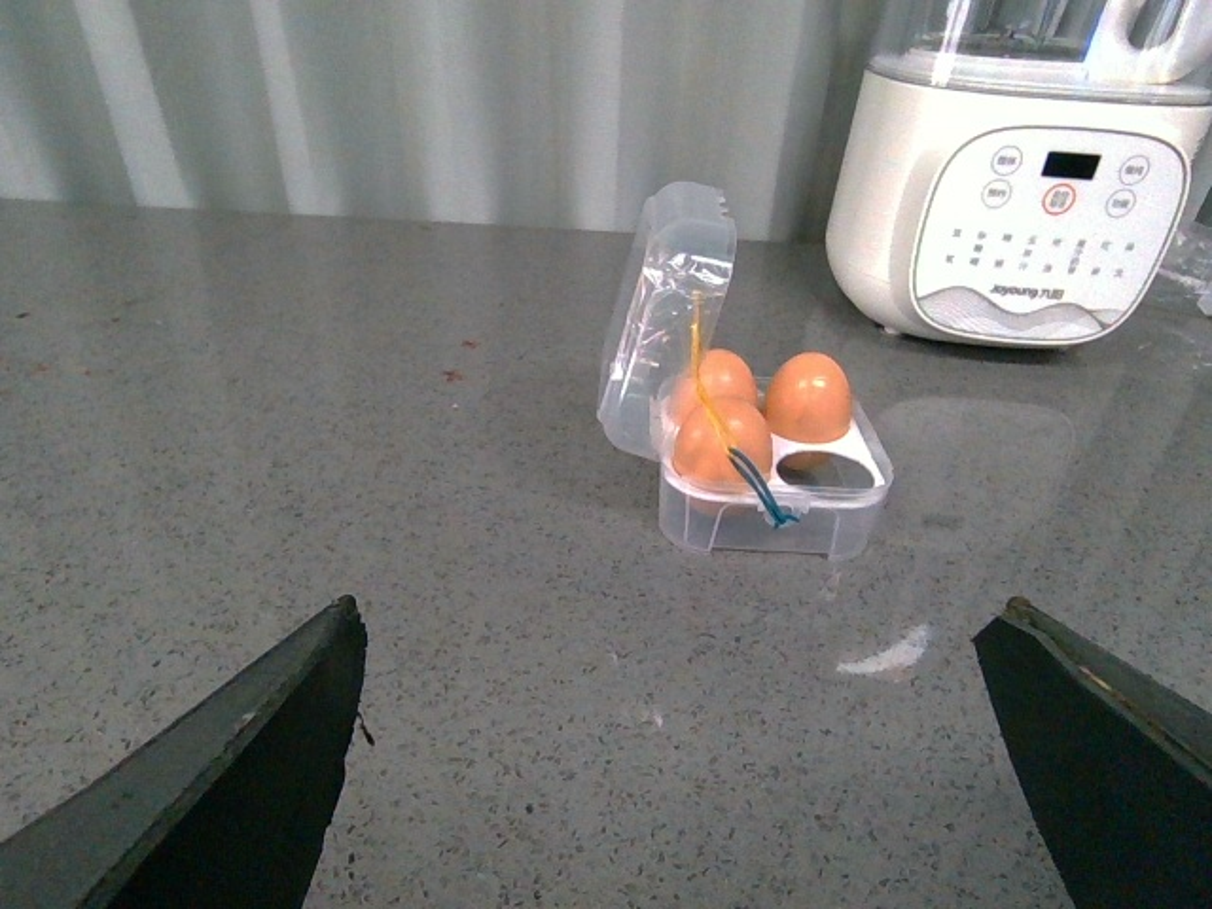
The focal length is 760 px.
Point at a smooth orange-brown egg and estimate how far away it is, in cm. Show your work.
Position in the image: (809, 408)
Endpoints: (766, 397), (851, 397)
Size in the image = 851 - 766 = 85 px
Real size ~ 3.9 cm
Depth = focal length * real size / size in the image = 760 * 3.9 / 85 = 34.9 cm
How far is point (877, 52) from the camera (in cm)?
55.8
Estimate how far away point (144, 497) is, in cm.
34.6
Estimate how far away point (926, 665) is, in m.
0.283
